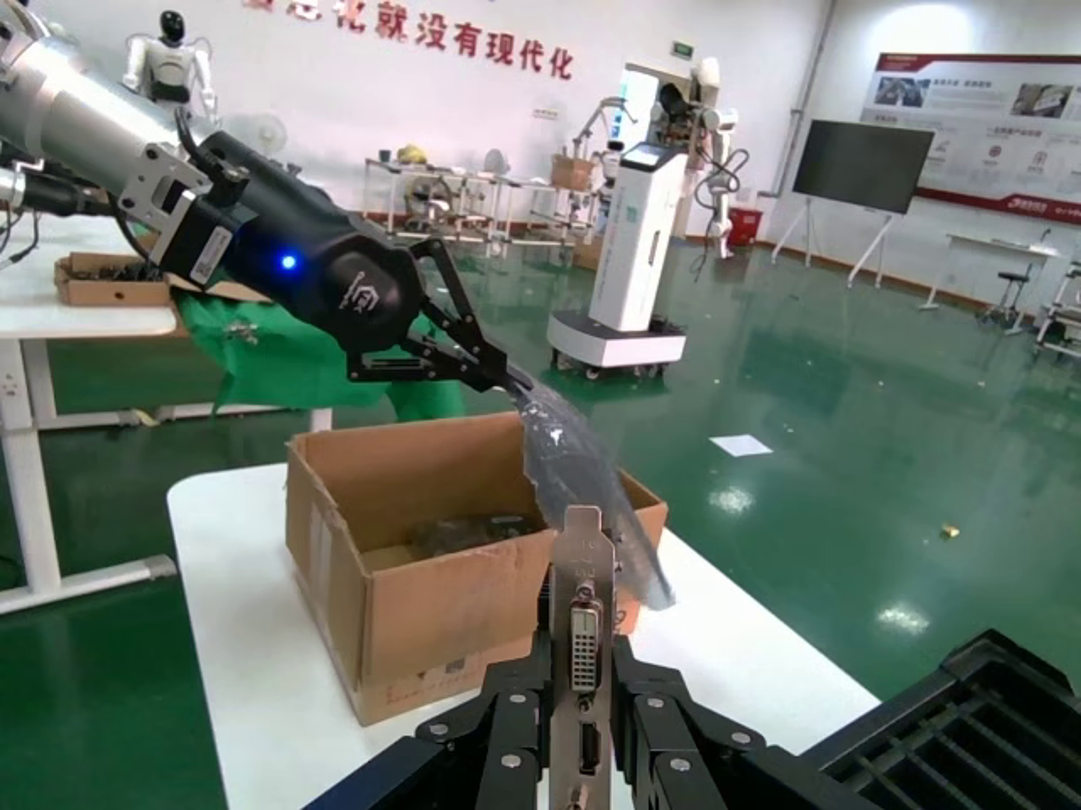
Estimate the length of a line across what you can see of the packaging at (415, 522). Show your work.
Real span: about 28.7 cm
Endpoints: (387, 426), (464, 688)
Apparent span = sqrt((464 - 387)^2 + (688 - 426)^2) = 273 px
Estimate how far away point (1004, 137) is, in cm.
581.7
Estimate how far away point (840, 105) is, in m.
6.967
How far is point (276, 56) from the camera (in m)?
5.524
